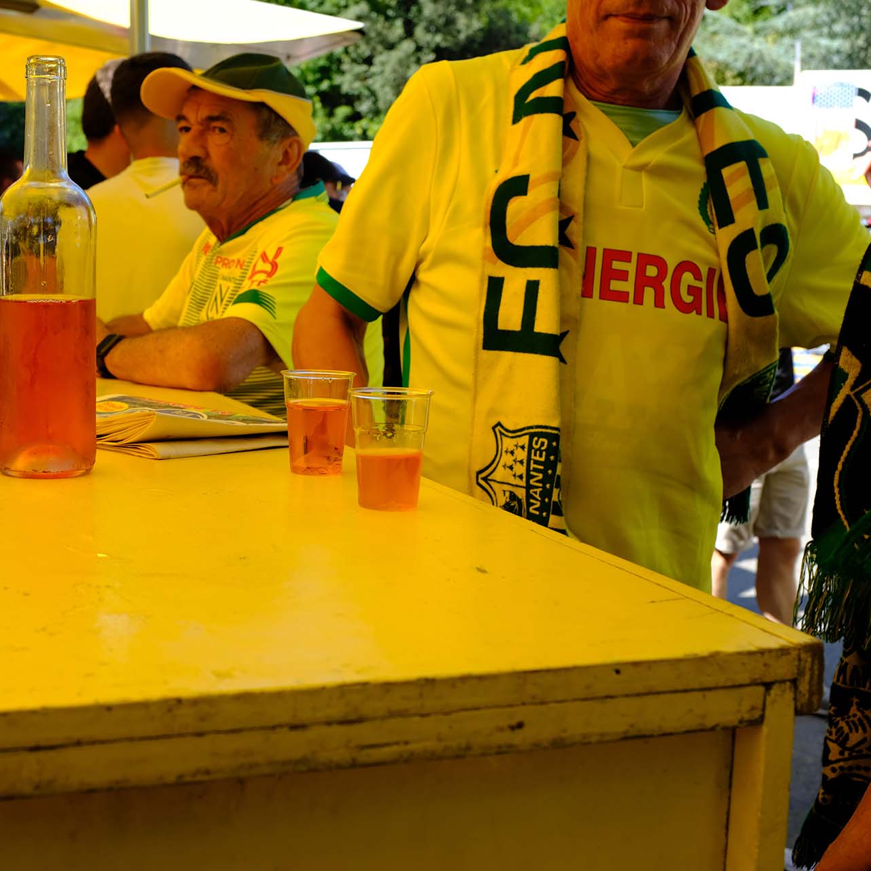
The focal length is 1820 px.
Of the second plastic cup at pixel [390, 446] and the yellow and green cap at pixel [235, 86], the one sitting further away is the yellow and green cap.
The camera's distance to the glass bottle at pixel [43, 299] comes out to five feet.
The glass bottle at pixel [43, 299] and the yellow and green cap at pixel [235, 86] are three feet apart.
